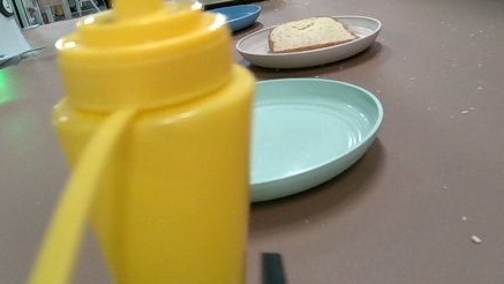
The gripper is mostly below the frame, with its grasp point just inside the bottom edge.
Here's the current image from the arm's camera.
Side offset from my fingertips to the mint-green plate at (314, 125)?
a. right: 8 cm
b. left: 8 cm
=> a. right: 8 cm
Robot, how far forward along the gripper's axis is the mint-green plate from your fingertips?
a. 5 cm
b. 10 cm
c. 22 cm
=> c. 22 cm
What planar nudge makes the fingers point straight at the yellow squeeze bottle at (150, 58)?
a. left: 1 cm, down: 8 cm
b. left: 1 cm, up: 8 cm
=> b. left: 1 cm, up: 8 cm
